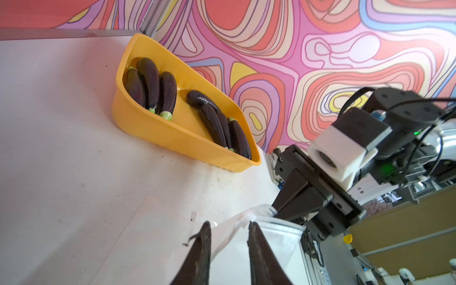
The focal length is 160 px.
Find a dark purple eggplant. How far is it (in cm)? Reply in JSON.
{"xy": [146, 66], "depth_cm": 34.5}
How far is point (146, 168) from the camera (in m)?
0.253
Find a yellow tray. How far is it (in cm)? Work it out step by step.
Pixel: (182, 135)
Opposite edges: (118, 69), (249, 167)
Size in the image = √((249 - 118)² + (167 - 69)²) = 164 px
Physical size ≈ 30.7 cm
Depth = focal length × physical size / size in the image = 160 × 30.7 / 164 = 30.0 cm
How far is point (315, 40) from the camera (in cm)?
53.8
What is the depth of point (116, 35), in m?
0.422
